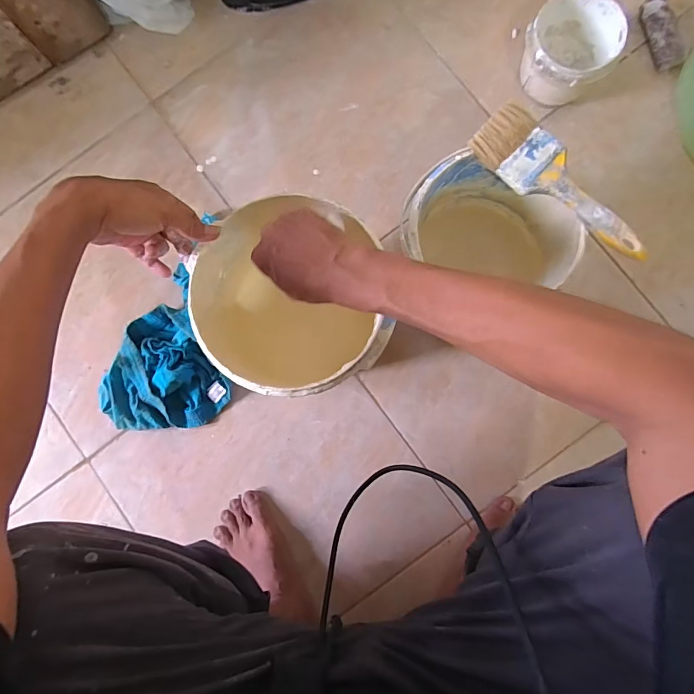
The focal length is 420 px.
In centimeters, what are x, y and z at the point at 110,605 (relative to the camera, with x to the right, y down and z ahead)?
(-14.9, 16.2, 25.6)

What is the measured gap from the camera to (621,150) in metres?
0.619

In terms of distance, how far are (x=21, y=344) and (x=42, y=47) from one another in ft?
1.953

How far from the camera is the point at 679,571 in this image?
0.622ft

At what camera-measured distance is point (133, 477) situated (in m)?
0.591

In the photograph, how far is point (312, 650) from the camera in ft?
1.174

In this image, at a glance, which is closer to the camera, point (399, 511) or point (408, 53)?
point (399, 511)

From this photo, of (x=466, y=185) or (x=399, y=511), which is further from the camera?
(x=399, y=511)

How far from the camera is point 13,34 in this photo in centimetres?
57.8

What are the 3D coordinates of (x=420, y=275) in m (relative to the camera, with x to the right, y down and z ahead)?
(0.056, -0.054, 0.322)

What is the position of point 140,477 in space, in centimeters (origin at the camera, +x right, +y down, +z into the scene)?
(-29.7, 18.8, 59.2)

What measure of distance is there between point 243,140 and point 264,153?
0.135 feet

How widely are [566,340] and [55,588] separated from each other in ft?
1.093

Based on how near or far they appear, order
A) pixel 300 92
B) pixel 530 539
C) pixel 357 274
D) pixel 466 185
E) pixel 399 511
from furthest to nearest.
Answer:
pixel 300 92 > pixel 399 511 > pixel 466 185 > pixel 357 274 > pixel 530 539

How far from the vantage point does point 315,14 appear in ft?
2.124

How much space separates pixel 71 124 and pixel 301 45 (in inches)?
14.53

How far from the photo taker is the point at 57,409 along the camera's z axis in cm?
59.9

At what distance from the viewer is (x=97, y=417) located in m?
0.601

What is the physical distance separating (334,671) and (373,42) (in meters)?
0.793

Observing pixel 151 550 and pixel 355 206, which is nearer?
pixel 151 550

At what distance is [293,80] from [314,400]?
0.481m

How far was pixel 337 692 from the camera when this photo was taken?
1.061ft

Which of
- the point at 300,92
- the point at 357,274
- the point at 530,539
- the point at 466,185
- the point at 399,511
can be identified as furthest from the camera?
the point at 300,92
